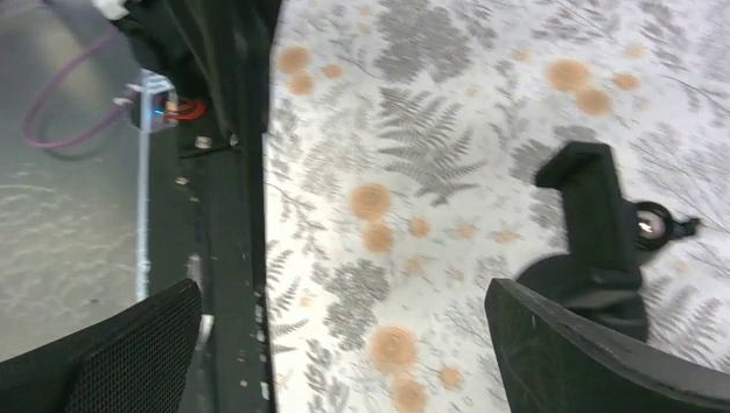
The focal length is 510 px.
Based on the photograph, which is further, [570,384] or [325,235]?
[325,235]

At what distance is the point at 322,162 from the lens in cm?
53.4

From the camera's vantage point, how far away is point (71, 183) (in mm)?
584

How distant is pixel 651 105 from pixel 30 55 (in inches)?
30.93

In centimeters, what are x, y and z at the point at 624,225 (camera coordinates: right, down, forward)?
(11.4, 0.9, 22.4)

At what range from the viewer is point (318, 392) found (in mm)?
431

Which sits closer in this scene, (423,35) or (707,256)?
(707,256)

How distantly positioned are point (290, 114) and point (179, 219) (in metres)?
0.168

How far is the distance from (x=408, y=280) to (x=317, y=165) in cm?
16.0

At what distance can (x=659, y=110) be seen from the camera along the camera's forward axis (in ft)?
1.606

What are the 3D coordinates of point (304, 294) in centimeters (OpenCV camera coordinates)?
(-5.7, 8.3, 47.3)

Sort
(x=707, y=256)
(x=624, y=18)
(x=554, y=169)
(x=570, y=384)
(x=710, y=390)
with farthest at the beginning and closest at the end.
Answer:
(x=624, y=18) > (x=707, y=256) > (x=554, y=169) > (x=570, y=384) > (x=710, y=390)

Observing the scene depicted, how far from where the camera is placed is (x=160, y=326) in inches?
4.48

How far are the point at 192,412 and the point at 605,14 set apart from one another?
57.5 cm

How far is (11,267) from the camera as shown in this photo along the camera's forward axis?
548mm

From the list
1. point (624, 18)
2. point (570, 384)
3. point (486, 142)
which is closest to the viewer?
point (570, 384)

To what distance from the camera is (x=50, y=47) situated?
701 mm

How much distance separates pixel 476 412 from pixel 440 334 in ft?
0.226

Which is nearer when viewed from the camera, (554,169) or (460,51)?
(554,169)

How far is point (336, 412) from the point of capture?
42.2 cm

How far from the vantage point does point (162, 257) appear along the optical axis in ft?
1.691

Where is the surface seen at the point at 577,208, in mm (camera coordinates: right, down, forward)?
(103, 1, 248)

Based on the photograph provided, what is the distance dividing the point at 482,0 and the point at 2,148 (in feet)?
2.043
